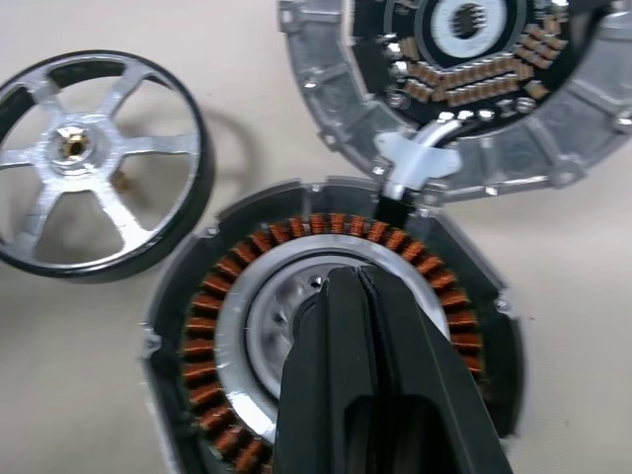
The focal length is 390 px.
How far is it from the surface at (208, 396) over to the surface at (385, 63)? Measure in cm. about 9.7 cm
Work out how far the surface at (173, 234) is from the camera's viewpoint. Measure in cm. about 12.7 cm
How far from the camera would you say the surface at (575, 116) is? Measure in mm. about 94 mm
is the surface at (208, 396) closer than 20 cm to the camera yes
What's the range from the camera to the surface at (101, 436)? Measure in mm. about 108 mm
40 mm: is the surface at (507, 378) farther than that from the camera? yes
